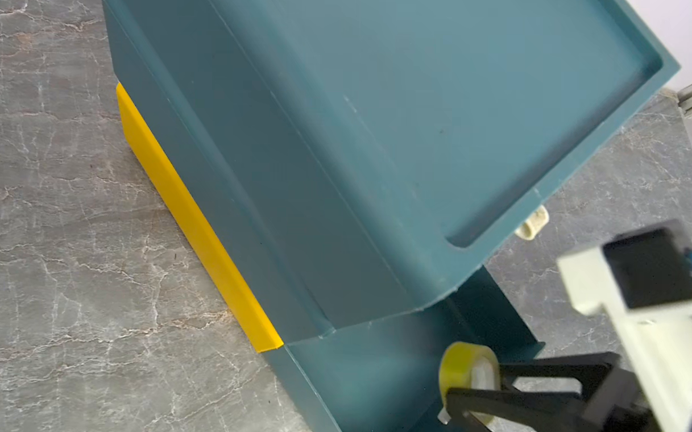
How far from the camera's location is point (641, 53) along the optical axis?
0.208 m

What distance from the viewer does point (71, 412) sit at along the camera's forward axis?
22.5 cm

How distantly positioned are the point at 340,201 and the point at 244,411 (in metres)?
0.226

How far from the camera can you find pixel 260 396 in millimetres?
285

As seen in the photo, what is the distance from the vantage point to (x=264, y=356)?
29.0 centimetres

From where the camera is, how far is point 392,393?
1.090 feet

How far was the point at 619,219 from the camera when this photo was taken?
55.0cm

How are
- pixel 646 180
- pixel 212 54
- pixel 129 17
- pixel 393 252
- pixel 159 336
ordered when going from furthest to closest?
pixel 646 180 > pixel 159 336 > pixel 129 17 > pixel 212 54 > pixel 393 252

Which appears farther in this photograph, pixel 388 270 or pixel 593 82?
pixel 593 82

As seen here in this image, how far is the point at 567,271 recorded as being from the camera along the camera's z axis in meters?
0.204

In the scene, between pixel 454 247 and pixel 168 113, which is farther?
pixel 168 113

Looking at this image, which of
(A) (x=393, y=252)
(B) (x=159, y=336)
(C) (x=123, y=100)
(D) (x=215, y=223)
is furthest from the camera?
(B) (x=159, y=336)

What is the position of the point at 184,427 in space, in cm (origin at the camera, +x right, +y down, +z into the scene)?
(-11.7, 14.4, 25.3)

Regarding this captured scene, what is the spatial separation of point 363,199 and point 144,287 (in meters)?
0.232

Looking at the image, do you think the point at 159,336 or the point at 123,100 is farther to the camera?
the point at 159,336

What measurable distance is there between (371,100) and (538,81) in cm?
7.7

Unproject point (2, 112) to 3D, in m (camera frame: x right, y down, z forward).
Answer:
(-0.275, -0.079, 0.268)

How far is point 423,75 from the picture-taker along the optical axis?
0.463 feet

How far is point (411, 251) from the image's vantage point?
11.2cm

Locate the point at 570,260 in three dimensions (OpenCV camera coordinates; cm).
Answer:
(10.3, 2.1, 20.2)

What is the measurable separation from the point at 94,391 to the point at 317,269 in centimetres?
20.8

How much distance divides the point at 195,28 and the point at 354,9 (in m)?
0.056

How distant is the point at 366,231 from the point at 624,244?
136 mm
